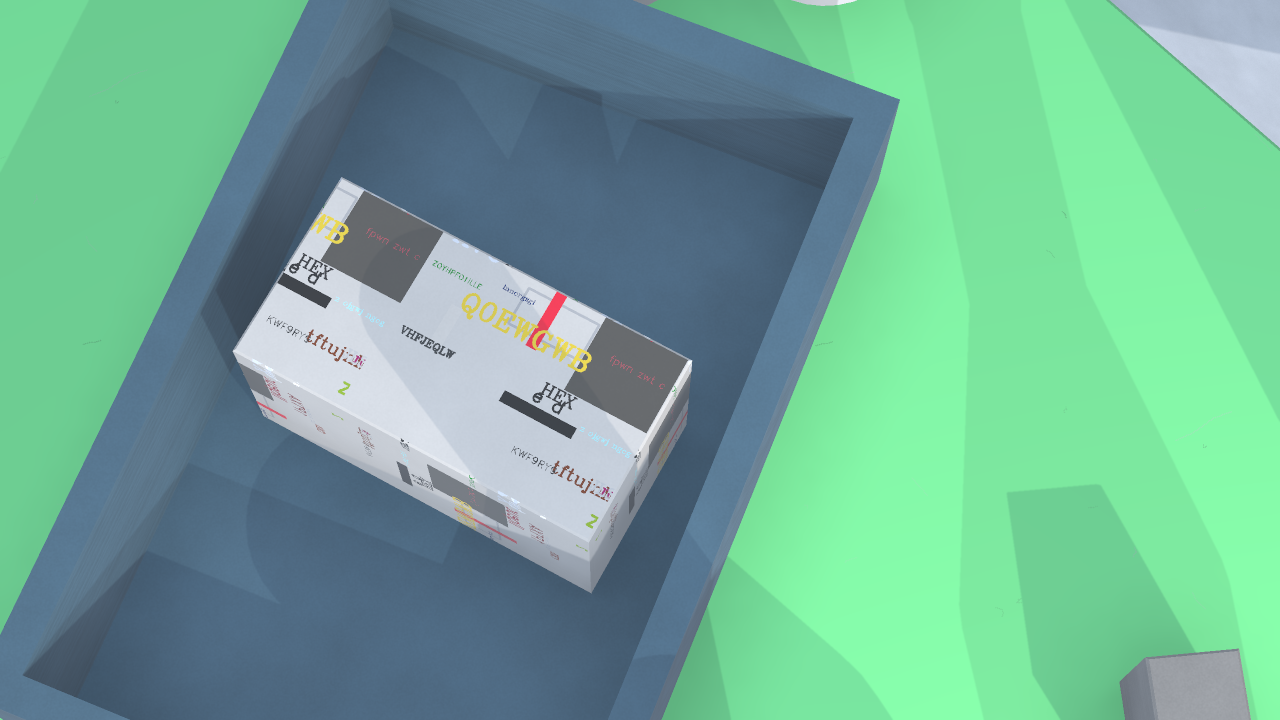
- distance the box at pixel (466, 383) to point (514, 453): 2.8 cm.
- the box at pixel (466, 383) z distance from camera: 82.0 cm.
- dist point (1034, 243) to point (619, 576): 19.5 cm.
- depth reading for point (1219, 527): 89.1 cm.
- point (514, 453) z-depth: 81.4 cm.
